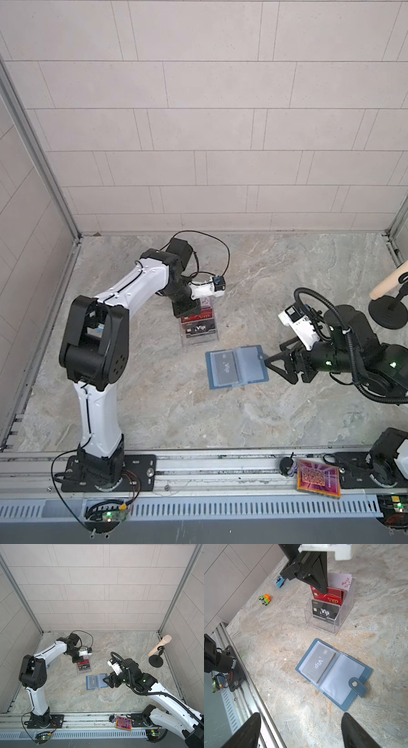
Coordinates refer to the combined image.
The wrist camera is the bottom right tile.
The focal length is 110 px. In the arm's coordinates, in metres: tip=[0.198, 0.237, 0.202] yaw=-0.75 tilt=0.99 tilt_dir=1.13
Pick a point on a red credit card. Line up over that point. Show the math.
Red credit card: at (328, 597)
Going straight down, the gripper lands at: (334, 716)
Gap right in the image ≈ 0.032 m (as if seen from straight overhead; perspective puts the point's pixel left of the landing spot)
Gap up in the image ≈ 0.262 m
Image right, in the arm's axes = (cos(yaw), sin(yaw)) = (cos(-0.75), sin(-0.75)) = (0.732, -0.682)
Image up, in the arm's axes = (-sin(yaw), cos(yaw)) = (0.682, 0.732)
Move = gap right × image right + gap up × image up = 0.032 × (0.732, -0.682) + 0.262 × (0.682, 0.732) = (0.202, 0.170) m
Goal = tip + move = (0.198, 0.237) + (0.202, 0.170) = (0.400, 0.407) m
Distance to move = √(0.202² + 0.170²) = 0.264 m
Already lined up (within 0.02 m)? 0.264 ≥ 0.02, so no
